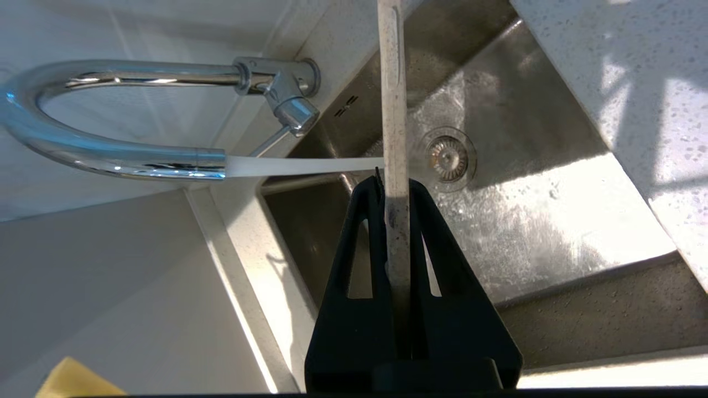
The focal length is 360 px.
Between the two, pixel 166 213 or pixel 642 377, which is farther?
pixel 166 213

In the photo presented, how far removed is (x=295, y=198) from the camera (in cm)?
72.1

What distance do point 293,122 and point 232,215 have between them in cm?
36.2

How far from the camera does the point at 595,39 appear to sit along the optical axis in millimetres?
266

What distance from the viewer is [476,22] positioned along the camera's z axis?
429 mm

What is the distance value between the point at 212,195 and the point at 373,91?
0.471 meters

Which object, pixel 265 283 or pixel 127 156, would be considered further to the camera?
pixel 265 283

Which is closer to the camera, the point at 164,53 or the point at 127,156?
the point at 127,156

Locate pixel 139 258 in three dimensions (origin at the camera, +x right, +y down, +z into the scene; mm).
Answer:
(-410, 109, 673)

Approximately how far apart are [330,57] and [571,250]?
42.4 cm

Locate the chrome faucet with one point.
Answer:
(110, 154)

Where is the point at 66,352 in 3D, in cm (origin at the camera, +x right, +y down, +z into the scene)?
(-45.9, 24.2, 56.2)

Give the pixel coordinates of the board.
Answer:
[391, 83]

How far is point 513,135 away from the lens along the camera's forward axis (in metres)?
0.536

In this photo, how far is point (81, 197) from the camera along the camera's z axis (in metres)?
0.603

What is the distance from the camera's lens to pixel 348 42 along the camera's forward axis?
43.1cm

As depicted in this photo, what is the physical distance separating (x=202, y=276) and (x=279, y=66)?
0.473 metres

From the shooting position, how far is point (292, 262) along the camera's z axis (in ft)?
2.152

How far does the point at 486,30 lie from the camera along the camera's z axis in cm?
47.5
